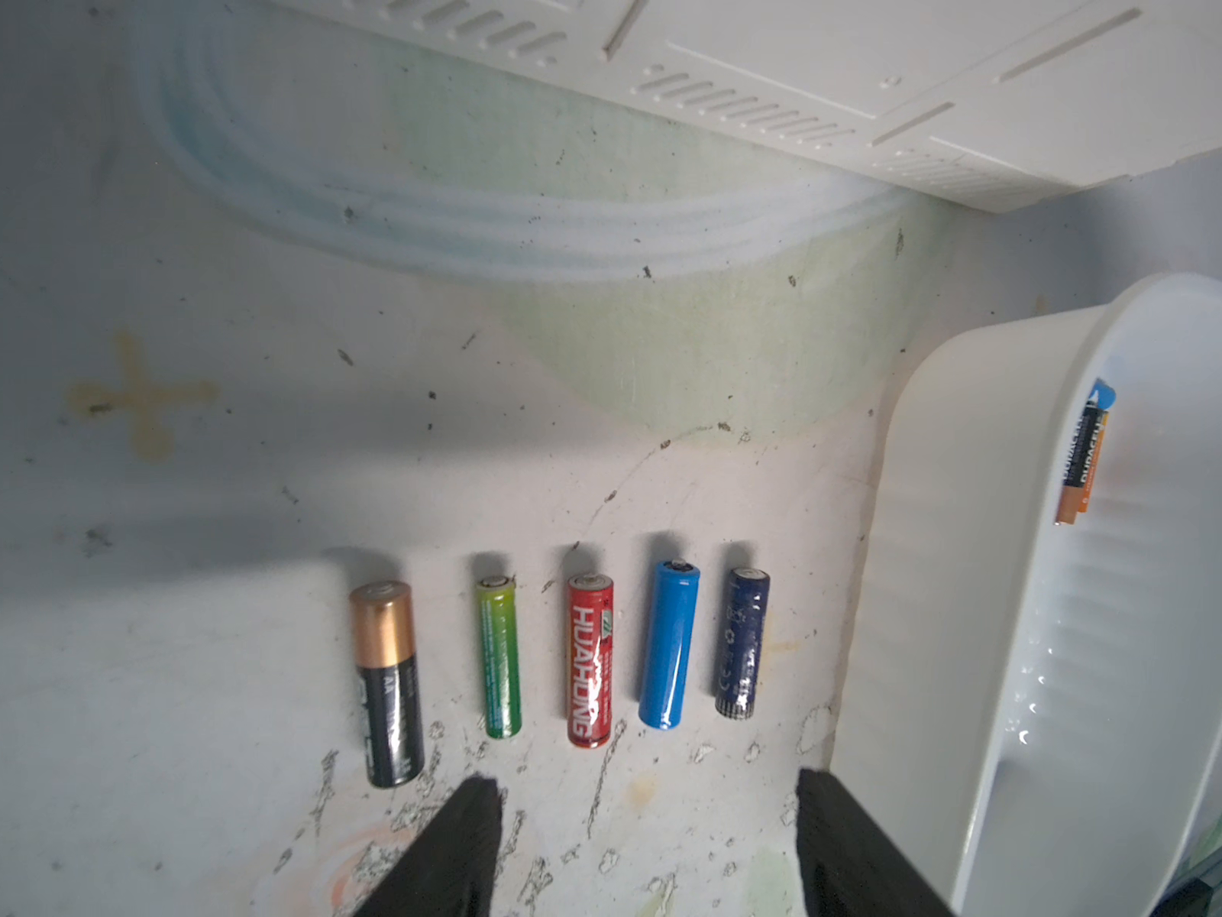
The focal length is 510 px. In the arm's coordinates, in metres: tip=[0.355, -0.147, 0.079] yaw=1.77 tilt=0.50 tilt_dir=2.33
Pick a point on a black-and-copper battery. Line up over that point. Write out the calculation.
Black-and-copper battery: at (380, 600)
Where the gripper would land: (563, 631)
Error right in the picture ≈ -0.044 m
Error up in the picture ≈ 0.018 m
Picture right, in the arm's axes = (cos(yaw), sin(yaw)) = (cos(1.77), sin(1.77)) = (-0.198, 0.980)
Picture up, in the arm's axes = (-sin(yaw), cos(yaw)) = (-0.980, -0.198)
Move = error right × picture right + error up × picture up = -0.044 × (-0.198, 0.980) + 0.018 × (-0.980, -0.198) = (-0.009, -0.047) m
New position = tip + move = (0.355, -0.147) + (-0.009, -0.047) = (0.346, -0.194) m
Distance to move = √((-0.009)² + (-0.047)²) = 0.048 m
Lined up to begin with (within 0.02 m)? 0.048 ≥ 0.02, so no
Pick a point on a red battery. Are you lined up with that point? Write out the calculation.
Red battery: at (589, 590)
Where the gripper would land: (563, 631)
Error right in the picture ≈ 0.006 m
Error up in the picture ≈ 0.012 m
Picture right, in the arm's axes = (cos(yaw), sin(yaw)) = (cos(1.77), sin(1.77)) = (-0.198, 0.980)
Picture up, in the arm's axes = (-sin(yaw), cos(yaw)) = (-0.980, -0.198)
Move = error right × picture right + error up × picture up = 0.006 × (-0.198, 0.980) + 0.012 × (-0.980, -0.198) = (-0.013, 0.004) m
New position = tip + move = (0.355, -0.147) + (-0.013, 0.004) = (0.342, -0.143) m
Distance to move = √((-0.013)² + 0.004²) = 0.014 m
Lined up (within 0.02 m)? 0.014 < 0.02, so yes
